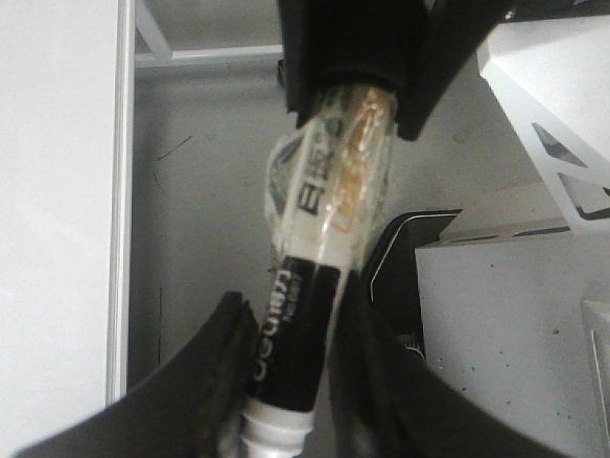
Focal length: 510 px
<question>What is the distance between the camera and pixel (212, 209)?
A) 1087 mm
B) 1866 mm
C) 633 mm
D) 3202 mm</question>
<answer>A</answer>
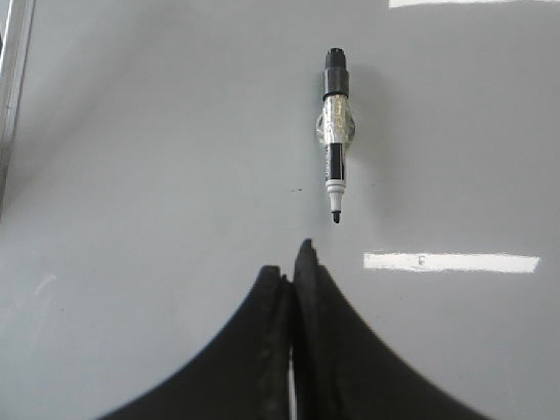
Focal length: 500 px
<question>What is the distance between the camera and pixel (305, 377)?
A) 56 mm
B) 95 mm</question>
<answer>B</answer>
